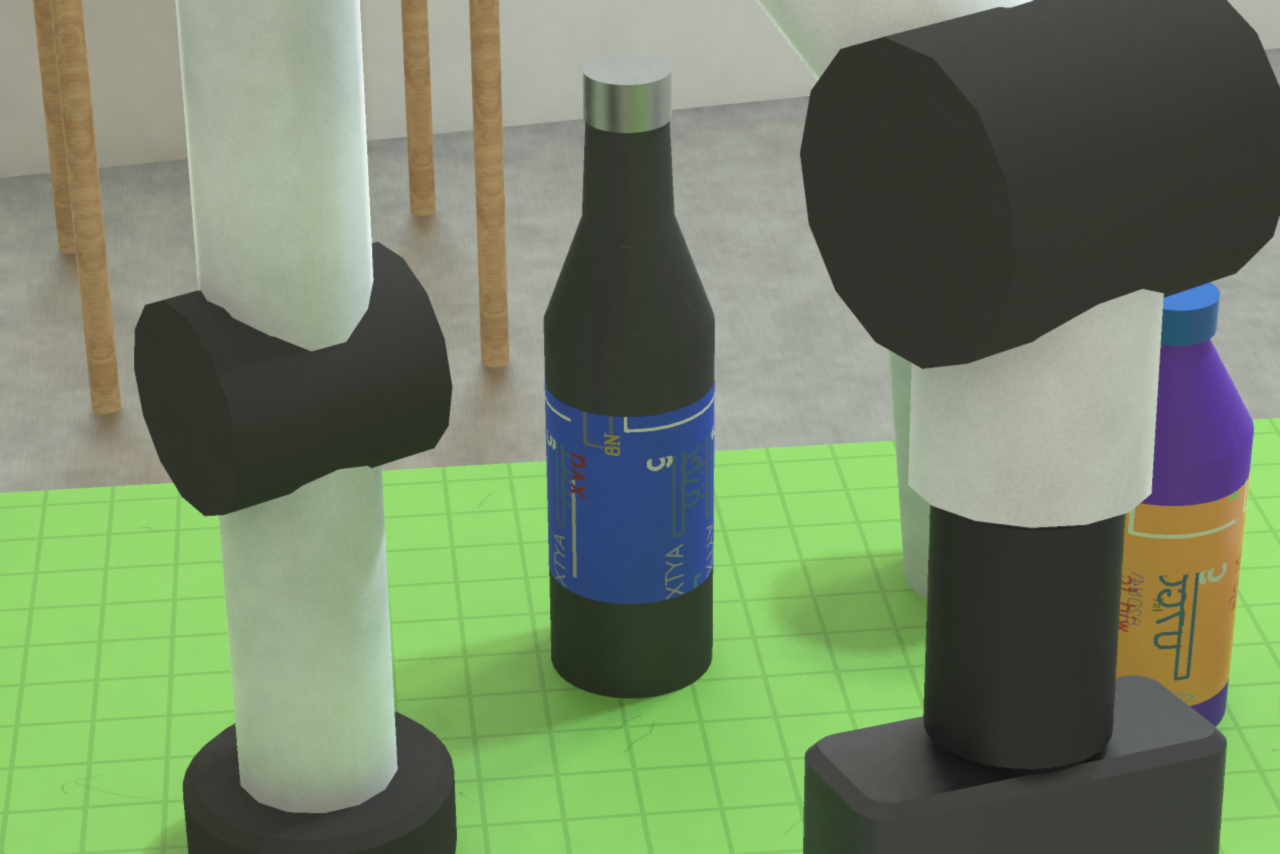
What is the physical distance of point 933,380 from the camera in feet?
2.038

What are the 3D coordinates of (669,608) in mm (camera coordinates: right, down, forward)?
(11, 65, 1075)

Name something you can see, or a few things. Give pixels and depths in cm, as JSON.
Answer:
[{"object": "bottle", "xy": [629, 408], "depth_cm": 103.4}]

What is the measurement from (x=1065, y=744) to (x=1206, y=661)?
418mm

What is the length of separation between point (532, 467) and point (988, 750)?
2.007ft

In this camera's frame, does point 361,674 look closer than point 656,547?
Yes

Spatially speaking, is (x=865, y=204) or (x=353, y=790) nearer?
(x=865, y=204)

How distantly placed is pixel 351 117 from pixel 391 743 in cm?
22.1

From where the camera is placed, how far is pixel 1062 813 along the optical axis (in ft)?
2.143

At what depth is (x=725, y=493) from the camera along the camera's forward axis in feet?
4.014

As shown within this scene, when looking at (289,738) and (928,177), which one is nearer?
(928,177)

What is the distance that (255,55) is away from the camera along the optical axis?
845mm

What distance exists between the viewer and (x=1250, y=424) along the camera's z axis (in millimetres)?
1027

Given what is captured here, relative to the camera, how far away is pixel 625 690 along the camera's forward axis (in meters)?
1.087

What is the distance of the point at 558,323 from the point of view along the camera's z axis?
1.036 meters

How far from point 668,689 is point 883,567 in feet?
0.403

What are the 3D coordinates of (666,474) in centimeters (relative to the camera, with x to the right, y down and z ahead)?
(0.9, 1.7, 104.9)

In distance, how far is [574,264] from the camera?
103.1 centimetres
